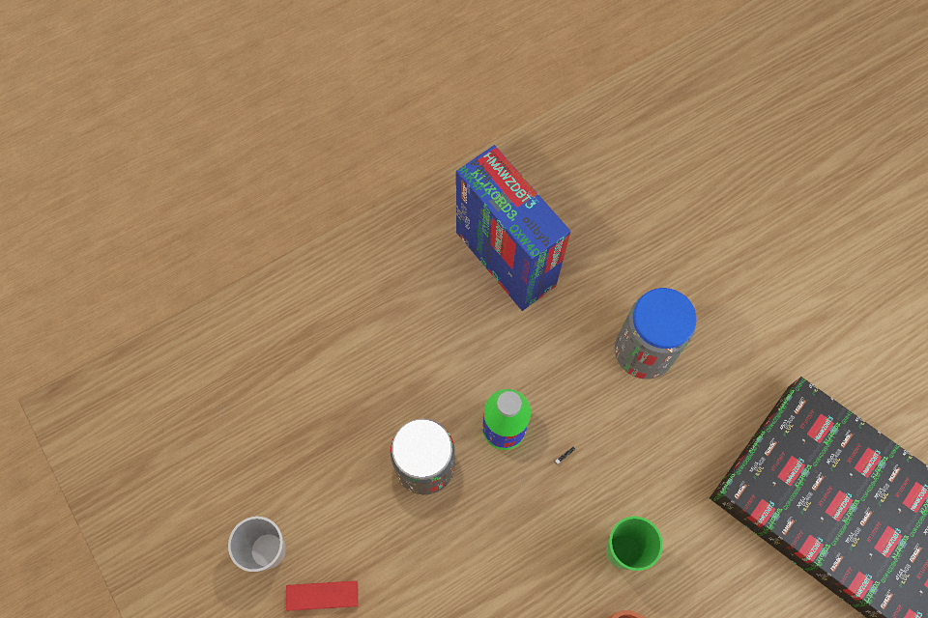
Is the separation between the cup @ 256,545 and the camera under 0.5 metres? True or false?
False
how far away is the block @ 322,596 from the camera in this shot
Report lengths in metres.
Approx. 1.23 metres
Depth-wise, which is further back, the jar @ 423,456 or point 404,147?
Point 404,147
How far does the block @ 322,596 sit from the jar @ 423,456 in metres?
Approx. 0.23 metres
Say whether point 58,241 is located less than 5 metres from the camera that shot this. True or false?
True
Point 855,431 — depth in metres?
Approx. 1.27 metres
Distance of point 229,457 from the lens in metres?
Approx. 1.31 metres
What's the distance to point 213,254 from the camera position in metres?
Approx. 2.36 metres
